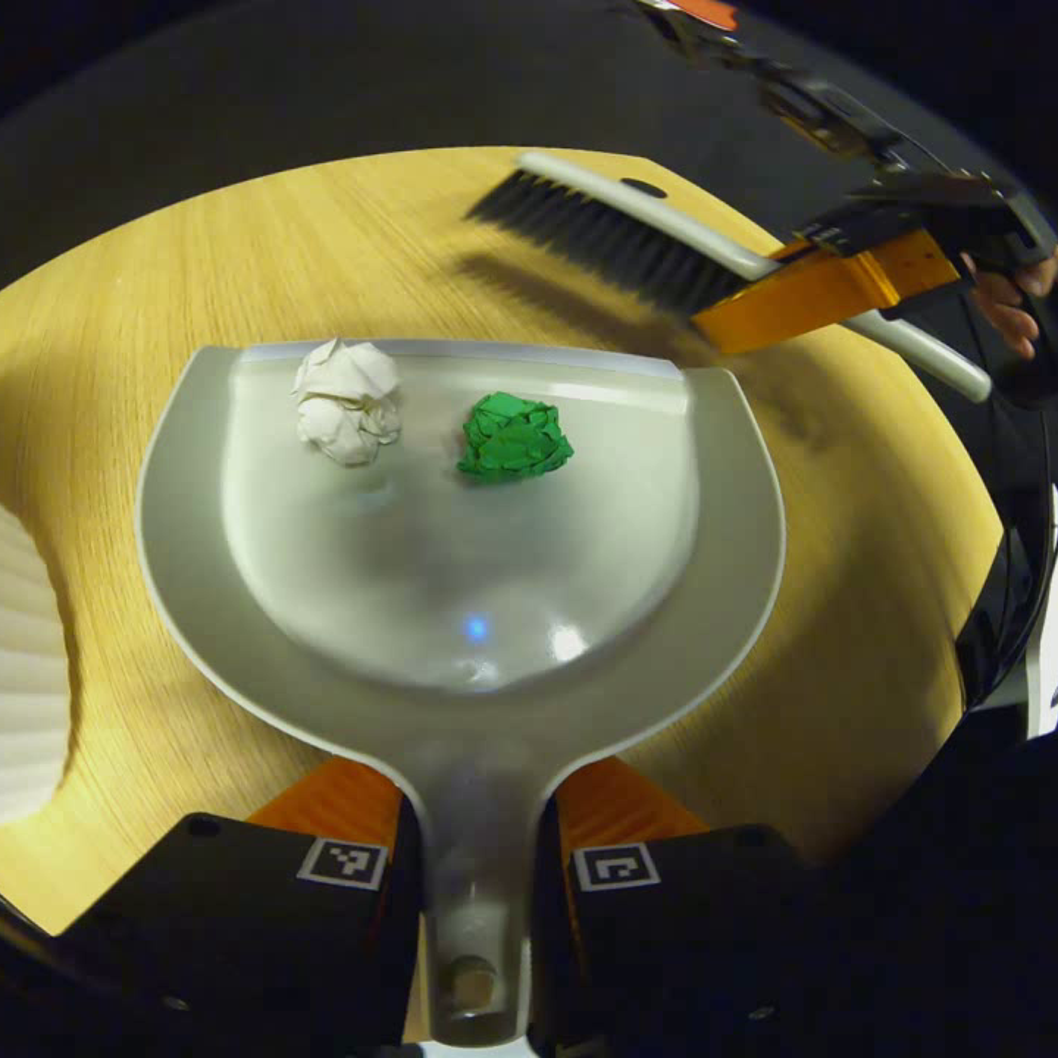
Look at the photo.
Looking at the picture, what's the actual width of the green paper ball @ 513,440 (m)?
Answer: roughly 0.038 meters
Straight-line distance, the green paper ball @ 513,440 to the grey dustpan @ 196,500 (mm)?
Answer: Estimated: 120 millimeters.
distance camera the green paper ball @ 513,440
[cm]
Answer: Roughly 16.7 centimeters from the viewpoint.
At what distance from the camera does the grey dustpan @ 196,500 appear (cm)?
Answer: The depth is 15.1 centimeters.
